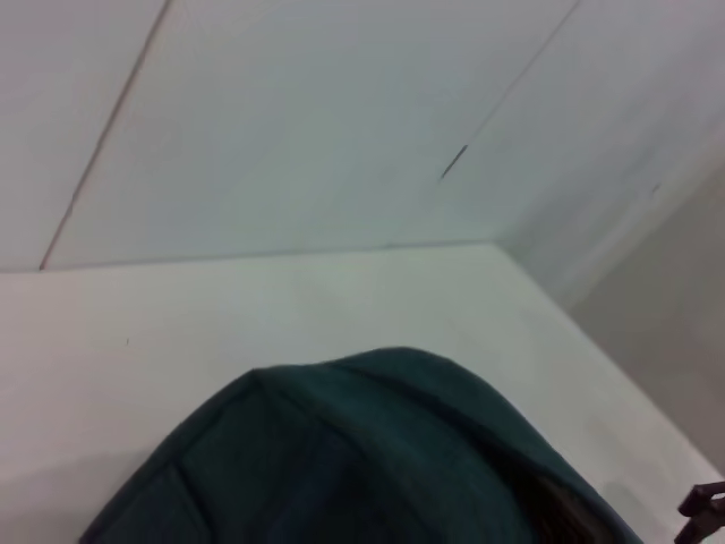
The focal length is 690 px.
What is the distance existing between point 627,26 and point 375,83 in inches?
12.10

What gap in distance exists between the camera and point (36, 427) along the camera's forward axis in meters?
0.37

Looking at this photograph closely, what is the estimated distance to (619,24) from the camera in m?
0.65

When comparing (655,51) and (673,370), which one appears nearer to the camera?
(655,51)

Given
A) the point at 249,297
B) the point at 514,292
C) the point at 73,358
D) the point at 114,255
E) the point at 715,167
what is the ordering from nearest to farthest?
the point at 73,358, the point at 114,255, the point at 249,297, the point at 514,292, the point at 715,167

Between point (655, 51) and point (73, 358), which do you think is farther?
point (655, 51)

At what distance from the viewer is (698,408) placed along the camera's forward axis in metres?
1.45

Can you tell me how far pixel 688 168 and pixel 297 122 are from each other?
39.08 inches

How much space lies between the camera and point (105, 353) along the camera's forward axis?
438 mm

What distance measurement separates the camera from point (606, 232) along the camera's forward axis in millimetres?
1260

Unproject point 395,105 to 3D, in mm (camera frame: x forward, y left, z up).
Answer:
(541, -32, 133)

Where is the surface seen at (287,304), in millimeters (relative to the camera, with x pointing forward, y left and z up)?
(586, 58, -25)

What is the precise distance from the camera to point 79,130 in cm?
38.3

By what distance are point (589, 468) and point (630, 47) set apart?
42.2cm

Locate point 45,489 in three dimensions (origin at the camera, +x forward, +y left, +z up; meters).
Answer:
(0.352, 0.156, -0.108)

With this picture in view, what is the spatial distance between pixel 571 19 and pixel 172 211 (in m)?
0.37

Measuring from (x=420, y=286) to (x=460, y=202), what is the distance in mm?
106

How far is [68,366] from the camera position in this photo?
41.4 centimetres

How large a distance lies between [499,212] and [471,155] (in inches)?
7.47

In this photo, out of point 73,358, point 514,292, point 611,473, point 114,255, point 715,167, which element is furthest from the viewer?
point 715,167

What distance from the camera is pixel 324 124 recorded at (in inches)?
19.95

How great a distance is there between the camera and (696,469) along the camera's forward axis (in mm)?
817

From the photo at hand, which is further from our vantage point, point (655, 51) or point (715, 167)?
point (715, 167)
